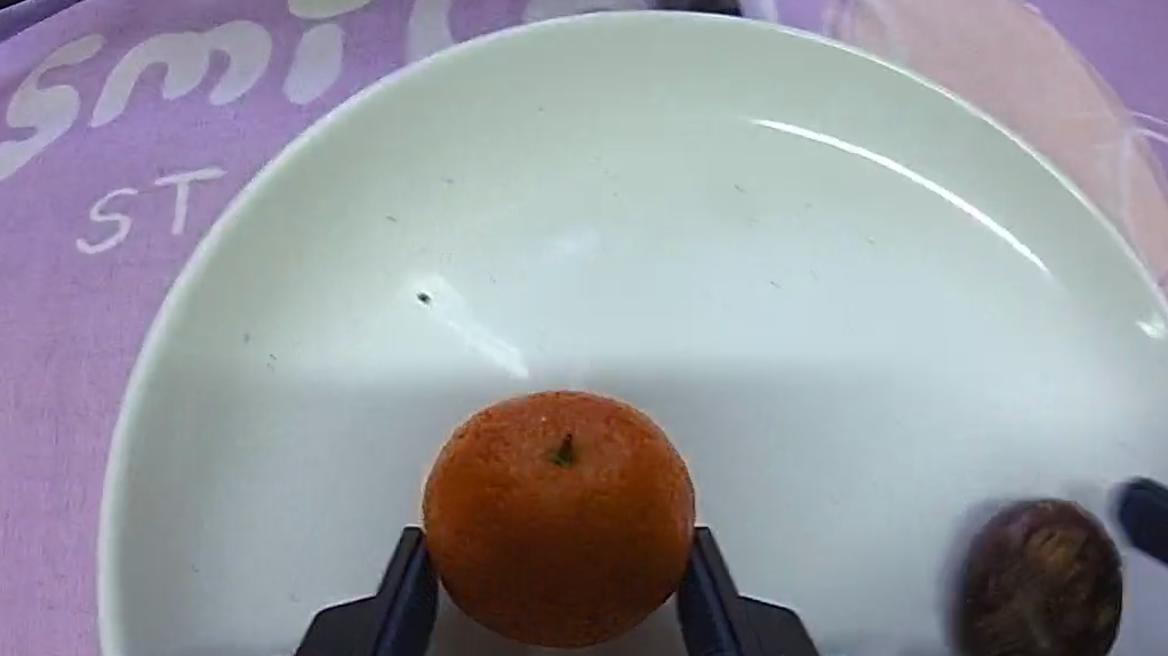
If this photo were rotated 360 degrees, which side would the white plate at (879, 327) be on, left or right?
Right.

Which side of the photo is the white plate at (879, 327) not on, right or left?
Left.

